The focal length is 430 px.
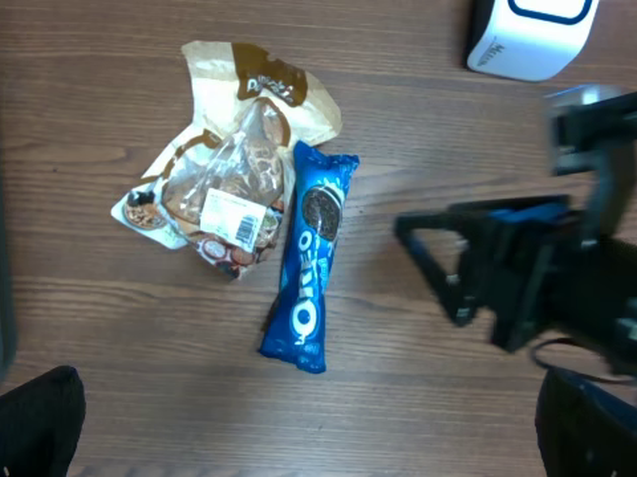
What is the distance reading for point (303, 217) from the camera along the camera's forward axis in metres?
0.366

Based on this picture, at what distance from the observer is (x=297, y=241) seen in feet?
1.208

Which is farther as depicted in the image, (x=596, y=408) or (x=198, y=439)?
(x=198, y=439)

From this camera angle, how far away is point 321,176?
1.209 ft

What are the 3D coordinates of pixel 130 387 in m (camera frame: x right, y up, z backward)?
(-0.169, -0.134, -0.379)

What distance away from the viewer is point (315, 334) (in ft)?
1.186

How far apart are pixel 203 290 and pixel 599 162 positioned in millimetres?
313

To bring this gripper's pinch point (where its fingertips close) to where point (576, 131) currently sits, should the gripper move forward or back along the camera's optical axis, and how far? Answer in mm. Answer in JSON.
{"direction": "forward", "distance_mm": 112}

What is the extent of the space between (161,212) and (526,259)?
0.276 m

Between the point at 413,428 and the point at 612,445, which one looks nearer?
the point at 612,445

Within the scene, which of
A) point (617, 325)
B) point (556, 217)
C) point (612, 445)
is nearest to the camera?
point (612, 445)

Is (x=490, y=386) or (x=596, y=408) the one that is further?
(x=490, y=386)

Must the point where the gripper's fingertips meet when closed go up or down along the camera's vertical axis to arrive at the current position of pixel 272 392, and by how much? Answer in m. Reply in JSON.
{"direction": "down", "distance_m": 0.107}

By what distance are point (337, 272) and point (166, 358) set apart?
0.572 feet

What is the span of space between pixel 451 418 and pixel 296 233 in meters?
0.227

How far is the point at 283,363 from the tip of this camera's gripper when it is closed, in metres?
0.311

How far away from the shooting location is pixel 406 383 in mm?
404

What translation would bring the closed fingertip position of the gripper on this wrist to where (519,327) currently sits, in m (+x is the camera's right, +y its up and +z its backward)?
(0.104, -0.011, -0.121)

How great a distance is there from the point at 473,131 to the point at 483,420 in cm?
27.8

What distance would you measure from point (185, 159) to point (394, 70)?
0.722 ft

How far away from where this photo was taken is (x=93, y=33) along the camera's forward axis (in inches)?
15.68

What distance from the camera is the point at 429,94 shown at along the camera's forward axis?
1.399 feet

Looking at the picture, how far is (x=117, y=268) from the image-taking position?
385mm

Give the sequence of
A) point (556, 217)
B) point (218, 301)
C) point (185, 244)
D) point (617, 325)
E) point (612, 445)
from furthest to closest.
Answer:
point (218, 301)
point (185, 244)
point (556, 217)
point (617, 325)
point (612, 445)

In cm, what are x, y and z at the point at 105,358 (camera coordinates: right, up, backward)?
(-19.1, -10.8, -37.8)

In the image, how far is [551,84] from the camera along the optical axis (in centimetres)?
44.0

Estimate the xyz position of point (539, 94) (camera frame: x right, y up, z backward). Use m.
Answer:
(0.222, 0.145, -0.438)
